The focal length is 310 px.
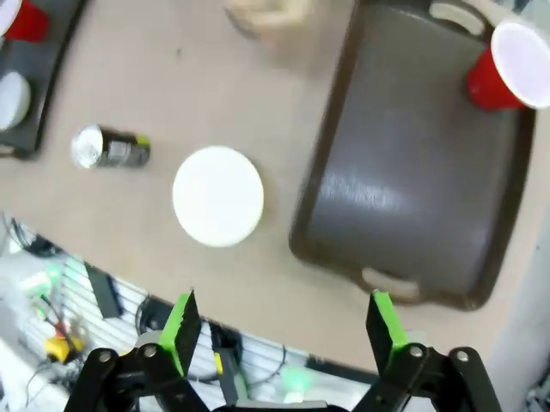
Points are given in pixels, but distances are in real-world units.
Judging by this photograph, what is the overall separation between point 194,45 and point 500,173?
1.522 ft

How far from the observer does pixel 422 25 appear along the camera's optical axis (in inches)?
13.35

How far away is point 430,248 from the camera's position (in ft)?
1.20

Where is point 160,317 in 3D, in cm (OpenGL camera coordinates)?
(-23.9, -21.7, -59.0)

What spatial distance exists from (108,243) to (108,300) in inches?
9.57

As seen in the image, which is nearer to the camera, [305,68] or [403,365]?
[403,365]

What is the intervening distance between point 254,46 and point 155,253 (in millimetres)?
327

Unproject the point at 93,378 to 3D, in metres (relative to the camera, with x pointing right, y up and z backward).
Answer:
(-0.057, -0.052, -0.075)

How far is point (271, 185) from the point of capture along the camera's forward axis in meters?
0.40

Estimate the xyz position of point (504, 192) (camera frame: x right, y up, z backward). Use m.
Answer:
(0.310, 0.027, -0.340)

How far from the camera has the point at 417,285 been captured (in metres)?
0.37

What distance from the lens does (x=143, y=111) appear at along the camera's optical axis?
418mm

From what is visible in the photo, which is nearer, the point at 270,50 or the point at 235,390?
the point at 270,50

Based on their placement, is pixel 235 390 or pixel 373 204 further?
pixel 235 390

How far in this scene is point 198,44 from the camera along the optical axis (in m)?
0.40

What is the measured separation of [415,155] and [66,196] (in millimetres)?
549

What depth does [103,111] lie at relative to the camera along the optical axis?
430 mm

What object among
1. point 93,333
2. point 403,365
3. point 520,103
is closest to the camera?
point 403,365

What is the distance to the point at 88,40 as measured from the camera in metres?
0.42

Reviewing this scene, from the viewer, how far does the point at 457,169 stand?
350 millimetres

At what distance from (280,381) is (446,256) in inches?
16.06

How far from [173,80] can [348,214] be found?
12.14 inches

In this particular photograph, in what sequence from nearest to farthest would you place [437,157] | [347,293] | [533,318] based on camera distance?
[437,157]
[347,293]
[533,318]
